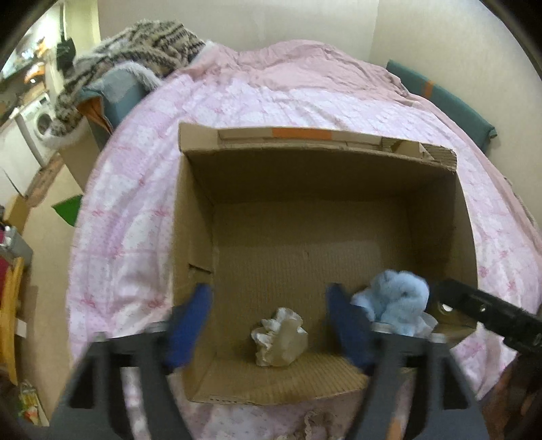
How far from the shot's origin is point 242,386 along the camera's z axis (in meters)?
0.126

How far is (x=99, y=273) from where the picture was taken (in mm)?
215

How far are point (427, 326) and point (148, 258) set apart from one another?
13.76 inches

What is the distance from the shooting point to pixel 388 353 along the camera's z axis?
0.186 feet

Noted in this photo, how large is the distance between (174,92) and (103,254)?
47.0 centimetres

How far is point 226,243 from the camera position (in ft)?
0.758

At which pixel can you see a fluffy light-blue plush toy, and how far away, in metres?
[398, 301], 0.159 metres

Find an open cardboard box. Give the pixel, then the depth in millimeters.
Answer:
[193,217], 162 millimeters

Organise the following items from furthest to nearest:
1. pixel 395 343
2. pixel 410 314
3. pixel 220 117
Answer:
pixel 220 117
pixel 410 314
pixel 395 343

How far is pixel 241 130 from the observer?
0.993ft

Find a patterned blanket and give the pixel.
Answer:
(136, 44)

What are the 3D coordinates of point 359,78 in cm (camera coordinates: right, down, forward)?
(51.4, -85.5, 86.3)

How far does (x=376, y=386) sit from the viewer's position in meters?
0.045

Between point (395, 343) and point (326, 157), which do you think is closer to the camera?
point (395, 343)

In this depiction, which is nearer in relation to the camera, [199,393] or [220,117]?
[199,393]

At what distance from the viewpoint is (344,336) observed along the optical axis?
8.1cm

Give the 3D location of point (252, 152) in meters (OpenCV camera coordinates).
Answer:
(-0.012, -0.059, 0.149)

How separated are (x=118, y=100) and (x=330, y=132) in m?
0.444

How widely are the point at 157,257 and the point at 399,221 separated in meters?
0.329

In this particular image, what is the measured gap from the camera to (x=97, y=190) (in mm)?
245

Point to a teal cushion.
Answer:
(451, 105)

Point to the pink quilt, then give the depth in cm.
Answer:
[305, 98], 60.6 cm
